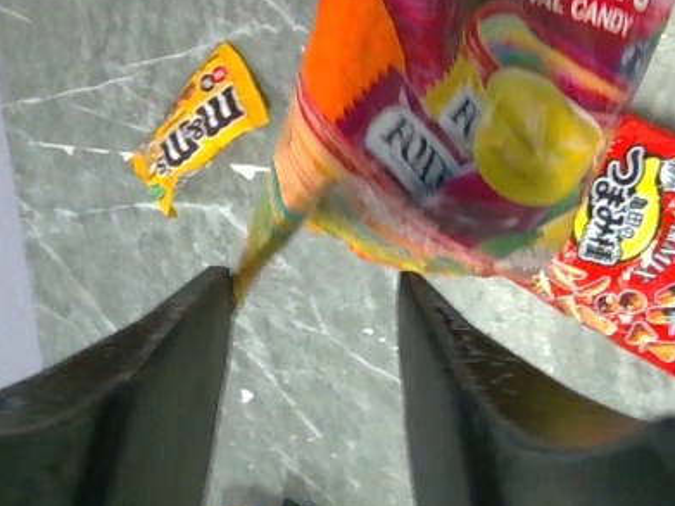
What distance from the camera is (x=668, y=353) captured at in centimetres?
31.9

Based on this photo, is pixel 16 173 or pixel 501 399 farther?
pixel 16 173

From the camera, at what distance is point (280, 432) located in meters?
0.52

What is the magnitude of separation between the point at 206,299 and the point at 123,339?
2.2cm

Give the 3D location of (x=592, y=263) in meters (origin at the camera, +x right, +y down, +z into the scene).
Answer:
(0.121, 0.005, 0.319)

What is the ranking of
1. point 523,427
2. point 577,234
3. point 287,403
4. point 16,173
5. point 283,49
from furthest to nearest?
point 16,173, point 287,403, point 283,49, point 577,234, point 523,427

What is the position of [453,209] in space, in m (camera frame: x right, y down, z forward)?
(0.027, -0.010, 0.155)

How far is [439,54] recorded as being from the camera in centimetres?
13.4

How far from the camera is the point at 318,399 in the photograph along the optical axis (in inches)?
19.18

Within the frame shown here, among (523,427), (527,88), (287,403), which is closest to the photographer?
(523,427)

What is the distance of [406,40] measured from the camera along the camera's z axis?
129mm

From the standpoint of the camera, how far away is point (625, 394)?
14.26 inches

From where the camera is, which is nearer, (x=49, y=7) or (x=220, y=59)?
(x=220, y=59)

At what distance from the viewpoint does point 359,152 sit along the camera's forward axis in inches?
5.25

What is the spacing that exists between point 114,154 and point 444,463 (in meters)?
0.51

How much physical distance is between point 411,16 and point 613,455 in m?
0.11

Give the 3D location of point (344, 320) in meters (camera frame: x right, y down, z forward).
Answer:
(0.005, 0.044, 0.453)

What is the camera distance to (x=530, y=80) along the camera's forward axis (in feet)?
0.51

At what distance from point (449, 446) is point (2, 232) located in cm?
64.8

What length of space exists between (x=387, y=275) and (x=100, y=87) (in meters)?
0.28

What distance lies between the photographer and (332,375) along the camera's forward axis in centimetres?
47.3

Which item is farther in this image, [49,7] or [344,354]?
[49,7]

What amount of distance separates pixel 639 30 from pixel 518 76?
0.04m
